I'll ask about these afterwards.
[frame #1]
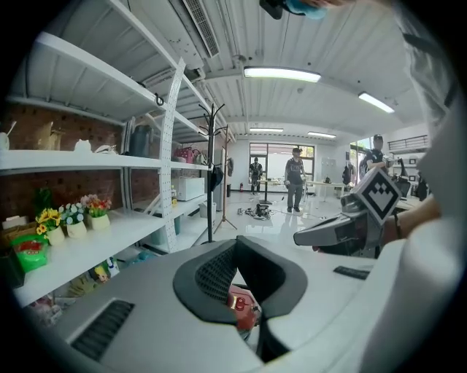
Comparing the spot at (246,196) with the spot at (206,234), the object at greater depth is the spot at (246,196).
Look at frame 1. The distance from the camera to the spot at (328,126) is 2.93 metres.
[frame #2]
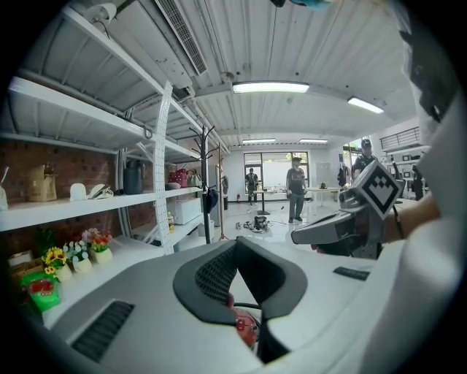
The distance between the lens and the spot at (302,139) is 3.56 metres.
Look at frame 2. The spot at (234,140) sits 4.56 metres from the camera.
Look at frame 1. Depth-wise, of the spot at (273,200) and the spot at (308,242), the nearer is the spot at (308,242).
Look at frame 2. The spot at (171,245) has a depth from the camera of 0.78 metres.
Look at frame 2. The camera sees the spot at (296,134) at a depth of 3.52 metres.
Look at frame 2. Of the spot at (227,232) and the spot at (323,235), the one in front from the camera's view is the spot at (323,235).
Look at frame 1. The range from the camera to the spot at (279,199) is 4.05 metres.
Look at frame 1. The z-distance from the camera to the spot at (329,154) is 4.60 metres.
